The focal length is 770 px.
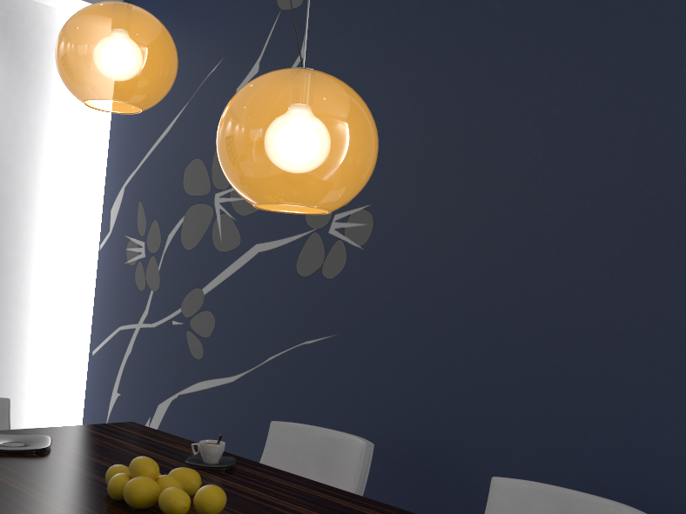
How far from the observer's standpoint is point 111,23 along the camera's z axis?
2.12m

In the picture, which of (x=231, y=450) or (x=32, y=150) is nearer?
(x=231, y=450)

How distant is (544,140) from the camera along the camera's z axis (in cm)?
301

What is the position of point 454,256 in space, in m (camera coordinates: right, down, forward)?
(0.46, 0.00, 3.24)

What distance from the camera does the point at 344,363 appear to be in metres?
3.60

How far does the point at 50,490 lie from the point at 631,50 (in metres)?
2.38

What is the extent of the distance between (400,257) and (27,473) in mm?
1836

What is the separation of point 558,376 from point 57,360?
148 inches

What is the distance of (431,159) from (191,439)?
2.14 metres

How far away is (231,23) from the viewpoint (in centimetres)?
444

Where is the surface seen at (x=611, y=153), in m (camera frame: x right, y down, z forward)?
(0.96, -0.37, 2.82)

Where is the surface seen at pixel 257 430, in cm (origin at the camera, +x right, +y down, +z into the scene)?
(-44, 90, 397)

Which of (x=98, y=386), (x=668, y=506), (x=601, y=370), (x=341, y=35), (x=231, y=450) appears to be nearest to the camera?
(x=668, y=506)

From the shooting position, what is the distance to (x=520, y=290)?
9.90 ft

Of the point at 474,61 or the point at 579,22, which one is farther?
the point at 474,61

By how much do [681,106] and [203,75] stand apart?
9.23 feet

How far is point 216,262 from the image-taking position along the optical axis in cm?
433

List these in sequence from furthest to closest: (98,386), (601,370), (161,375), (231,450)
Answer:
(98,386) > (161,375) > (231,450) > (601,370)

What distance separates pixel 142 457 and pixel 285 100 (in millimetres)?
999

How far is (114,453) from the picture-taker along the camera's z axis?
96.8 inches

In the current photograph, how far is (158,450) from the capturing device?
257 centimetres

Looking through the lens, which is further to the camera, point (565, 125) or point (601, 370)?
point (565, 125)

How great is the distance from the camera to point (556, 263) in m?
2.92
